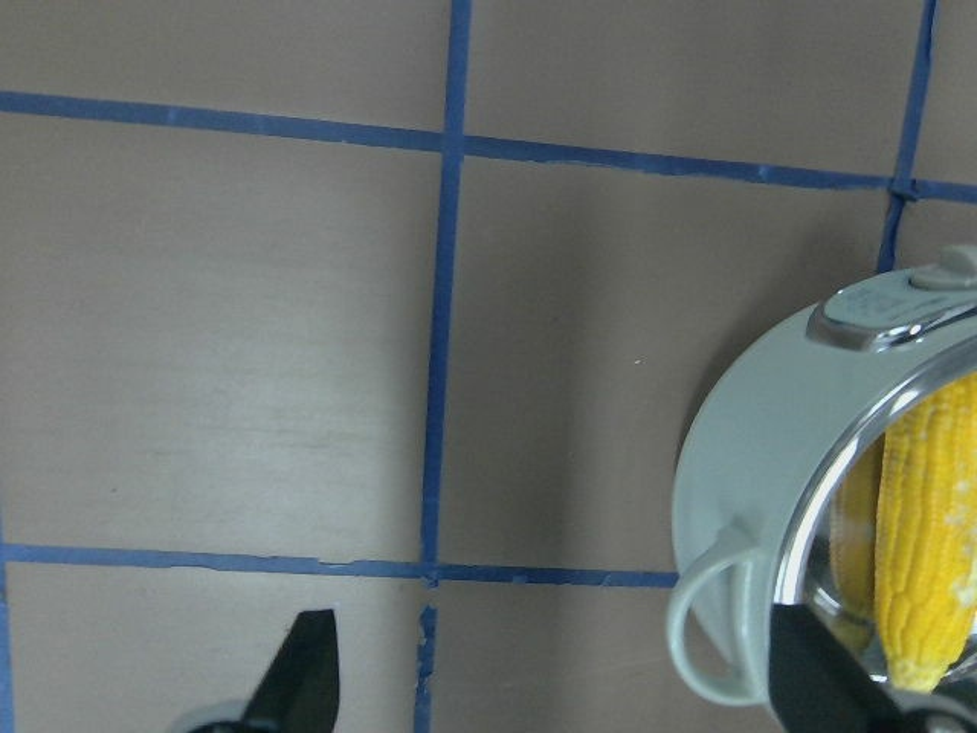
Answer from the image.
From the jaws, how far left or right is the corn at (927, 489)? 7 inches right
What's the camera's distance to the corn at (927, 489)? ~13 inches
